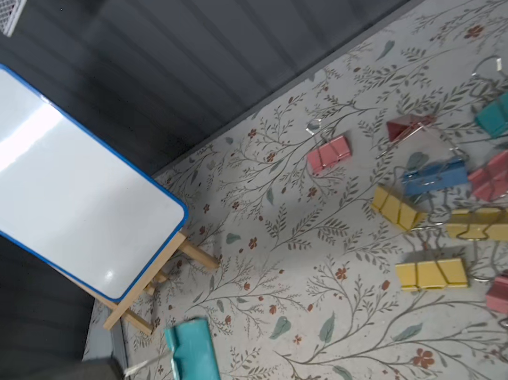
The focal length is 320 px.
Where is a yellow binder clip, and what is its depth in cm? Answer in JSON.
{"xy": [434, 274], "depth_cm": 28.2}
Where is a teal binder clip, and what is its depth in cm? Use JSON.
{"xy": [195, 370], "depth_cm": 18.8}
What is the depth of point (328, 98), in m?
0.449
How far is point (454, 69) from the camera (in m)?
0.337
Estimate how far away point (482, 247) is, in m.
0.274
